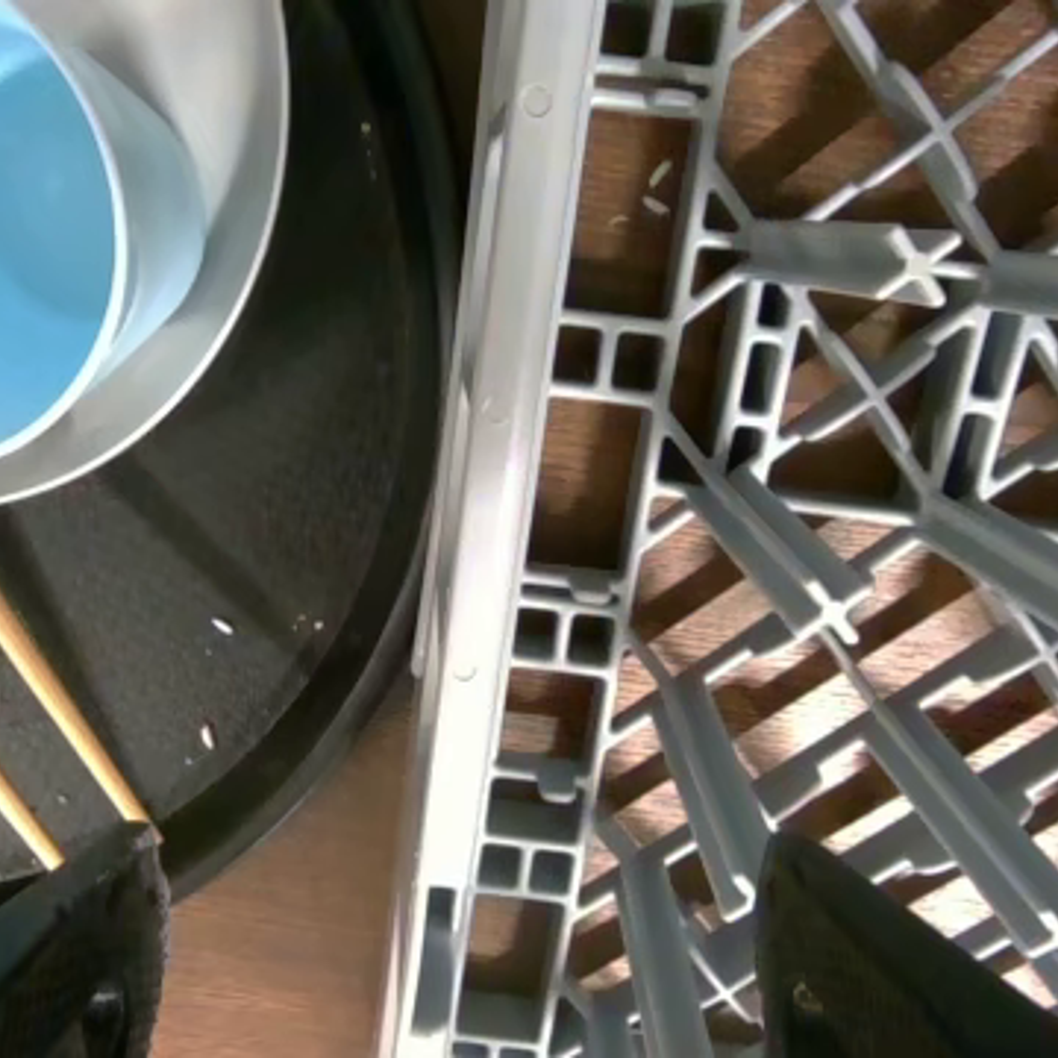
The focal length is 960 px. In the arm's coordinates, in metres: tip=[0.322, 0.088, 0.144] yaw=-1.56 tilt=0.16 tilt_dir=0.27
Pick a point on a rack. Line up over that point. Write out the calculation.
Rack: at (924, 442)
Spot straight below the gripper: (458, 666)
Offset right in the picture ≈ 0.104 m
Offset up in the picture ≈ 0.019 m
Picture right, in the arm's axes = (cos(yaw), sin(yaw)) = (cos(-1.56), sin(-1.56)) = (0.011, -1.000)
Picture up, in the arm's axes = (-sin(yaw), cos(yaw)) = (1.000, 0.011)
Move = offset right × picture right + offset up × picture up = 0.104 × (0.011, -1.000) + 0.019 × (1.000, 0.011) = (0.020, -0.104) m
Target = tip + move = (0.322, 0.088) + (0.020, -0.104) = (0.342, -0.016) m
Length of the move = √(0.020² + (-0.104)²) = 0.106 m
Lined up before moving (within 0.02 m)? 0.106 ≥ 0.02, so no
